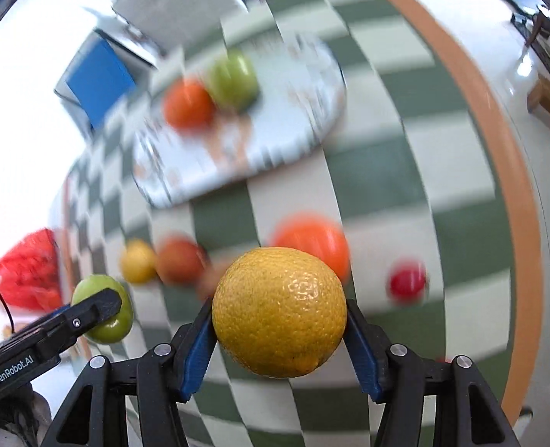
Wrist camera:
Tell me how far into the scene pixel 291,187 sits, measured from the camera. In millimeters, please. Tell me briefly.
Maybe 219 millimeters.

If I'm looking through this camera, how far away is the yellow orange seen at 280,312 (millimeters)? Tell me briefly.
Somewhere near 79 millimeters.

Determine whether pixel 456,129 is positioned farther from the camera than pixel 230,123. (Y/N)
N.

